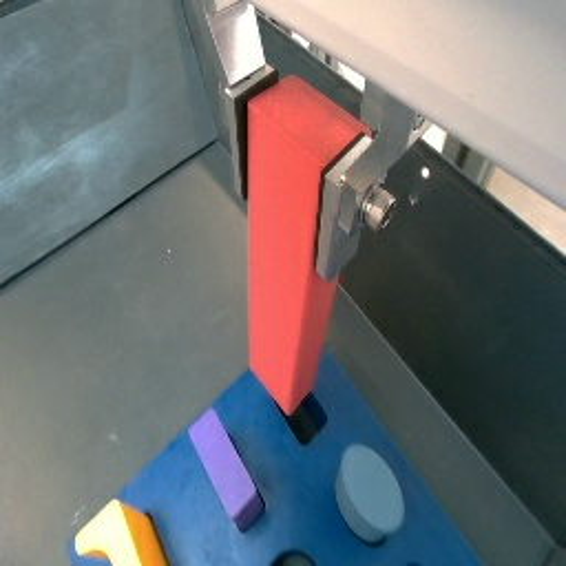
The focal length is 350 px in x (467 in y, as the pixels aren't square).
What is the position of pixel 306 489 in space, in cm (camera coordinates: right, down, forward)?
(2.2, 11.8, 26.1)

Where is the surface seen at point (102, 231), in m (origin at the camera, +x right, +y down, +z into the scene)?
(-0.228, -0.051, 0.450)

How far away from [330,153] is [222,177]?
38.4 cm

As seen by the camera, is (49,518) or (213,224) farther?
(213,224)

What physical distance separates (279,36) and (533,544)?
41.7 cm

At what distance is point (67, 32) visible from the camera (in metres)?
0.433

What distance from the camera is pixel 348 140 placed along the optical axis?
0.388 feet

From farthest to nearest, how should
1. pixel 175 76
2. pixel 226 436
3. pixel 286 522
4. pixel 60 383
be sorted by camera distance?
pixel 175 76
pixel 60 383
pixel 286 522
pixel 226 436

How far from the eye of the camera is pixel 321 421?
0.291 m

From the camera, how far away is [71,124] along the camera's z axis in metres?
0.438

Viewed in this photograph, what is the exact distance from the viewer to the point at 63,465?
32.5 cm

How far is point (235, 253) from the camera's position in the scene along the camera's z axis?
1.389 ft

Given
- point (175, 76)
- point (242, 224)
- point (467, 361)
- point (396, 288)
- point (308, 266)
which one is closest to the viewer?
point (308, 266)

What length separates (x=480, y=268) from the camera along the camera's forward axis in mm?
267

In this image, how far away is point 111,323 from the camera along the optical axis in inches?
15.33

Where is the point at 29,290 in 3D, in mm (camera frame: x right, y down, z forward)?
(-300, 7, 415)

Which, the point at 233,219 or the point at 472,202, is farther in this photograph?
the point at 233,219

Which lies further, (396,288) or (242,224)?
(242,224)

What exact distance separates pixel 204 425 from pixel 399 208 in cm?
21.4

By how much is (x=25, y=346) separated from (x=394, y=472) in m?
0.394

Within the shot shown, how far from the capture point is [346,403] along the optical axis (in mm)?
287

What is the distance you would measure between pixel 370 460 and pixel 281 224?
0.466 feet

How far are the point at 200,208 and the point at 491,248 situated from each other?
33.5cm
